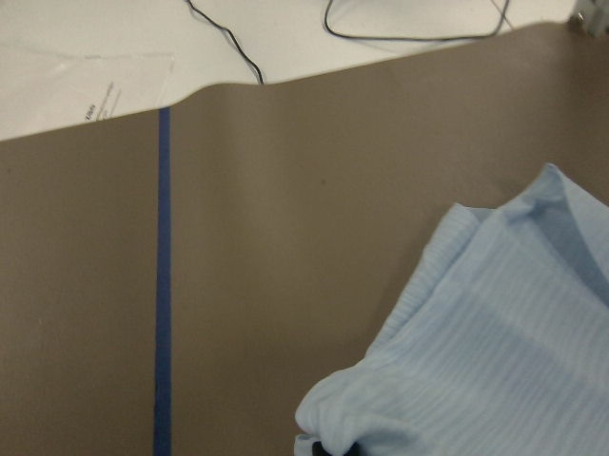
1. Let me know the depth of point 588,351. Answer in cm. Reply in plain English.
Looking through the camera, point 588,351 is about 23.5 cm away.
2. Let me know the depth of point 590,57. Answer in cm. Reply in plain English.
Looking through the camera, point 590,57 is about 36.2 cm away.
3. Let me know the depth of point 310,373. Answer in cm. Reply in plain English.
Looking through the camera, point 310,373 is about 25.3 cm away.
